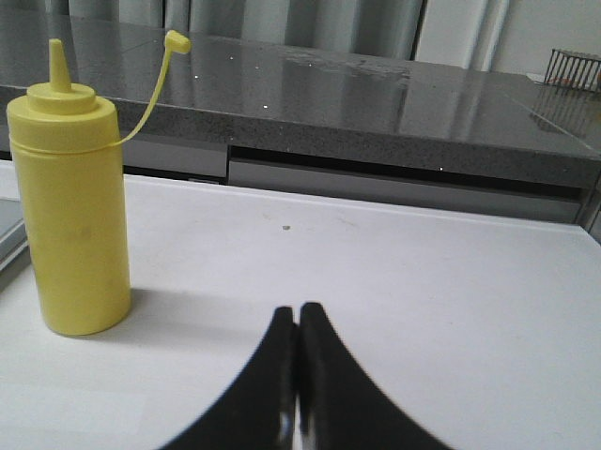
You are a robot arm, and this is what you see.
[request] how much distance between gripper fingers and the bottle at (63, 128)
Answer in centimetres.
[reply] 22.1 centimetres
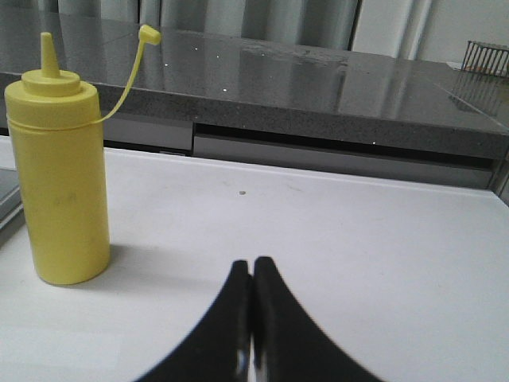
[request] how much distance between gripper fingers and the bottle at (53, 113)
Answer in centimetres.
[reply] 22.0 centimetres
